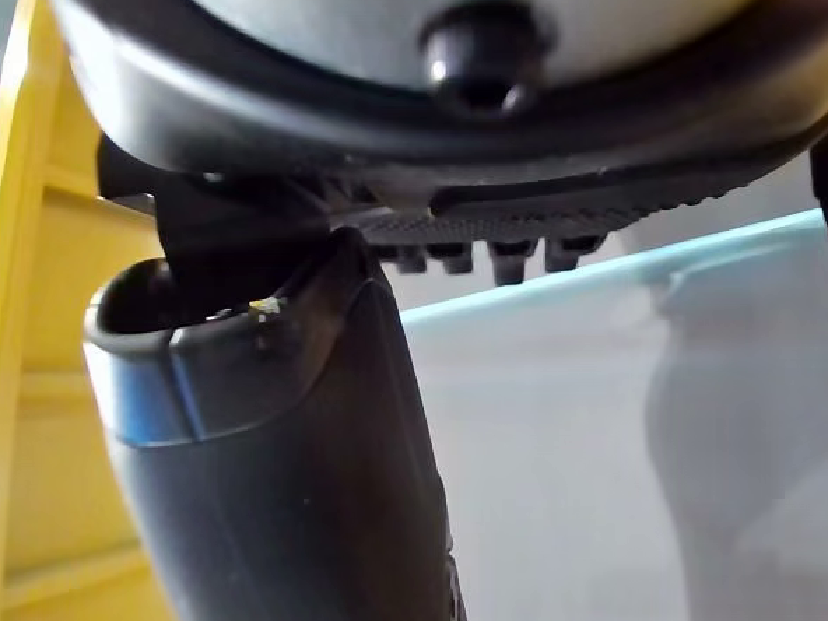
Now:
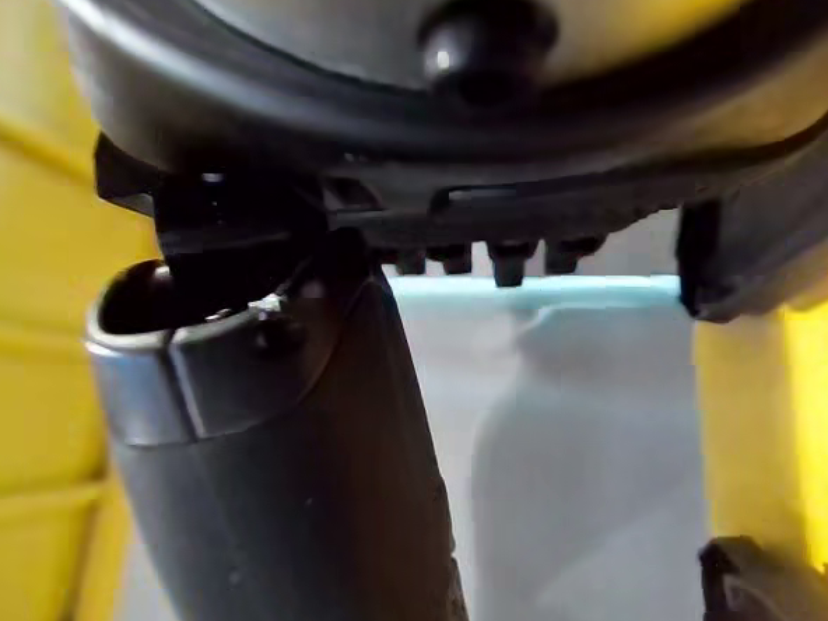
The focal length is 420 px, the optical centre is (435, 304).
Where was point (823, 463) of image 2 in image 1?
out of view
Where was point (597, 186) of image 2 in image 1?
on the gripper
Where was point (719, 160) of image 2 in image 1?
on the gripper
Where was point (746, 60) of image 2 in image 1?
on the gripper
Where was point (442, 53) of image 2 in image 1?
moved
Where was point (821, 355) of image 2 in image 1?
out of view
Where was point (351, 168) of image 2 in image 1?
on the gripper
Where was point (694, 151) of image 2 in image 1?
on the gripper
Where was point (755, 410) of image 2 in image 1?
out of view
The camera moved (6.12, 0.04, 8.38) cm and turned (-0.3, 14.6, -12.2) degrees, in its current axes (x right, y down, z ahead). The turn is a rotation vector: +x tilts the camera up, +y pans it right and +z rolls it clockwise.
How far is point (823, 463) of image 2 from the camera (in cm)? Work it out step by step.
In image 1: out of view, so can't triangulate
Estimated depth ~ 8.3 cm
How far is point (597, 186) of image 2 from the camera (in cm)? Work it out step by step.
In image 1: it moves with the camera, so can't triangulate
Estimated depth ~ 6.6 cm
